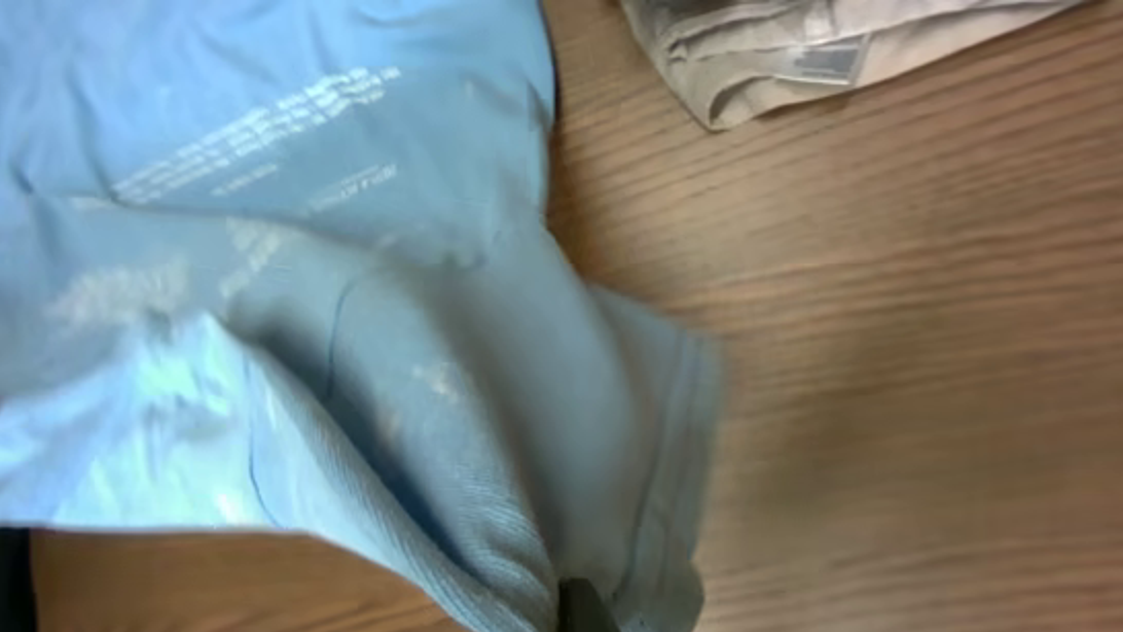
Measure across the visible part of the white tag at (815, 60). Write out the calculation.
Actual span ≈ 3.6 cm
Edges: (782, 60), (860, 60)
Span in the image = 860 − 782 = 78 px
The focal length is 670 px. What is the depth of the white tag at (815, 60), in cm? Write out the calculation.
Depth = focal length × actual span ÷ span in the image = 670 × 3.6 ÷ 78 = 30.9 cm
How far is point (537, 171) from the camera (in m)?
0.386
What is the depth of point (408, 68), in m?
0.417
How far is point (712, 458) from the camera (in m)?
0.385
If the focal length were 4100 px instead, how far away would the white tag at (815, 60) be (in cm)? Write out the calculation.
Depth = focal length × actual span ÷ span in the image = 4100 × 3.6 ÷ 78 = 189.2 cm
